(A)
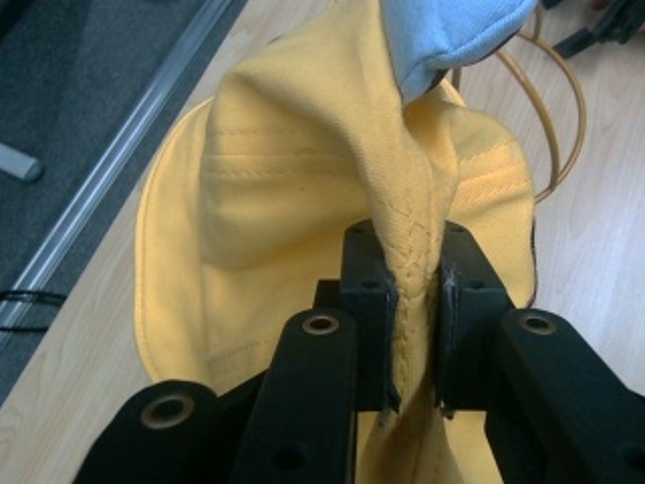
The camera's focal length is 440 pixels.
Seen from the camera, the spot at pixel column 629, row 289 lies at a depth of 38.8 cm.
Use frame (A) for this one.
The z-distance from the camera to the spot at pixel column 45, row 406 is 47.1 cm.
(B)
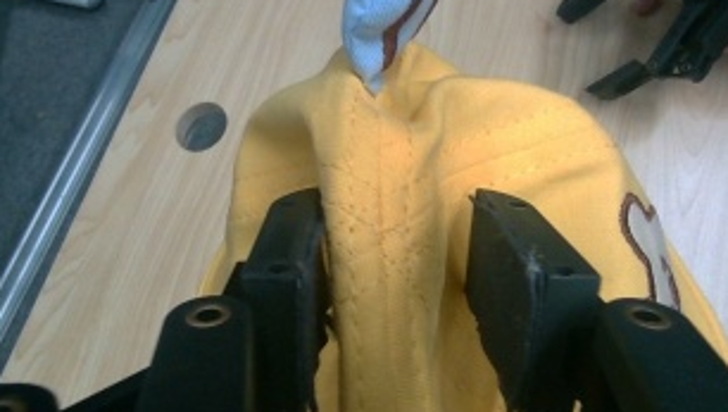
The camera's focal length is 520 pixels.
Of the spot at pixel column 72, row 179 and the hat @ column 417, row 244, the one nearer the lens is the hat @ column 417, row 244.
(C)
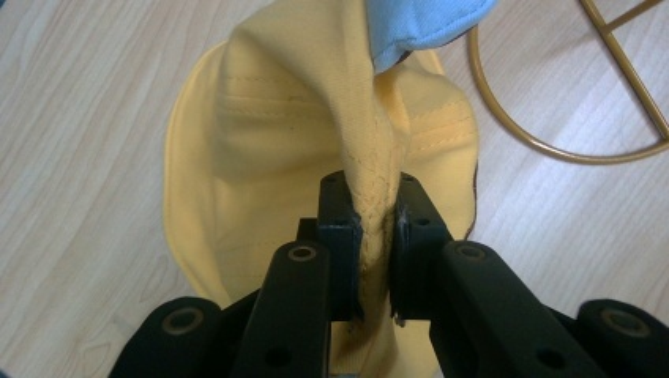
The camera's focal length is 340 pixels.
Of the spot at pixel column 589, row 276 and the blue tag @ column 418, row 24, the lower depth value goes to the blue tag @ column 418, row 24.
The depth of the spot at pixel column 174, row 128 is 22.7 cm.
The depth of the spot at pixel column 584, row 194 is 21.2 cm.
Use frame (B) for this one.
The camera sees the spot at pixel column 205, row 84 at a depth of 47.9 cm.
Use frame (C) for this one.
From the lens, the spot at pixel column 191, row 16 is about 22.9 cm away.
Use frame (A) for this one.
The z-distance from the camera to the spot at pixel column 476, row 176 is 13.4 cm.
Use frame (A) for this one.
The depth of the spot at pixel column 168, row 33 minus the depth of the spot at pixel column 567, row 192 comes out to 102.7 cm.
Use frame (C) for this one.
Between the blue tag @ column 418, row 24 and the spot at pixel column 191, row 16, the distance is 20.4 cm.
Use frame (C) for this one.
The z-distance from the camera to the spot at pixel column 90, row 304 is 23.8 cm.
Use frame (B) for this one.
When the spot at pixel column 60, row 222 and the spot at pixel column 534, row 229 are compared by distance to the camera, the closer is the spot at pixel column 534, row 229.
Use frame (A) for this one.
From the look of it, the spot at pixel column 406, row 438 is 9.0 cm from the camera.
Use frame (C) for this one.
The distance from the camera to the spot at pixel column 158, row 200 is 23.3 cm.
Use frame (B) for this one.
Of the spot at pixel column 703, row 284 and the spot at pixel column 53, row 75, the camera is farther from the spot at pixel column 53, row 75.
